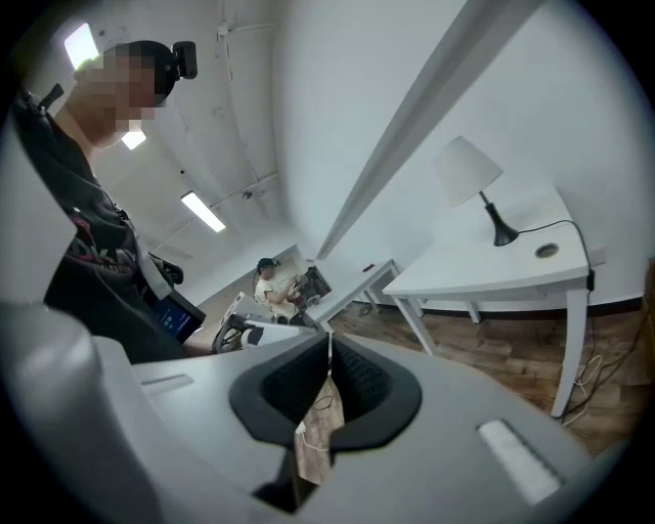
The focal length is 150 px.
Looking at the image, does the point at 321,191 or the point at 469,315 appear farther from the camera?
the point at 321,191

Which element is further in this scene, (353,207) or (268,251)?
(268,251)

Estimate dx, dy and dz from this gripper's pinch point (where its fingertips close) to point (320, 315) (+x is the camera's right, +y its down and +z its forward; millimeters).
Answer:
(-72, 430, 1127)

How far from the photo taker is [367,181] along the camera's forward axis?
1.227 m

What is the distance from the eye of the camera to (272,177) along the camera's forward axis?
2.635 m

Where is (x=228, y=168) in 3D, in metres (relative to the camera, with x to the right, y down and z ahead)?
(-1.633, -1.438, 2.009)

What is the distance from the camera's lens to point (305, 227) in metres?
3.037

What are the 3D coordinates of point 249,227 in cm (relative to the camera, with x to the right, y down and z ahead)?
(-213.1, -78.9, 373.7)

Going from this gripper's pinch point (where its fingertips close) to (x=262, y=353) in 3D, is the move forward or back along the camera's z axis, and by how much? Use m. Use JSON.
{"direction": "back", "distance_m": 0.034}

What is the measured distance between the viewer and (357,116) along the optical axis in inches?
29.82

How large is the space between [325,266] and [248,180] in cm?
252.3

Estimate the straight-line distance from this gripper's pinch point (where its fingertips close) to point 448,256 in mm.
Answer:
739

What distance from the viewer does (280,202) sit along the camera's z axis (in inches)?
137.67

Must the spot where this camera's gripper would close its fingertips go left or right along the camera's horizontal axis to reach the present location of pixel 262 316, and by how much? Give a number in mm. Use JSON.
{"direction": "left", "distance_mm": 97}

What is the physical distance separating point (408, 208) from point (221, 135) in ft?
8.024

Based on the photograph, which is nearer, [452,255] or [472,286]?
[472,286]

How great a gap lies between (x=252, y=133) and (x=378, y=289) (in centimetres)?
283.0

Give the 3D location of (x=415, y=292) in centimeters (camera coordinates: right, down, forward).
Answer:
(34.6, 14.1, 57.6)

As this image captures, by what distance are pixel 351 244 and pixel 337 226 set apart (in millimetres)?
314

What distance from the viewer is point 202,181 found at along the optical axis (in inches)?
74.05

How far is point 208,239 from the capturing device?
314.8 centimetres

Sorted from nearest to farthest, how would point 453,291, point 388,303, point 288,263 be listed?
point 453,291, point 388,303, point 288,263

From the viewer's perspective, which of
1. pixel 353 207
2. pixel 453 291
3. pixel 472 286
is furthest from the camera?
pixel 353 207

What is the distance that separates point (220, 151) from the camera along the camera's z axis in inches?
66.24

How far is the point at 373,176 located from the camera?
3.764 feet

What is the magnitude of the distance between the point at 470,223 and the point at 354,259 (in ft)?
5.504

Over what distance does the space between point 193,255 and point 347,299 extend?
4.207m
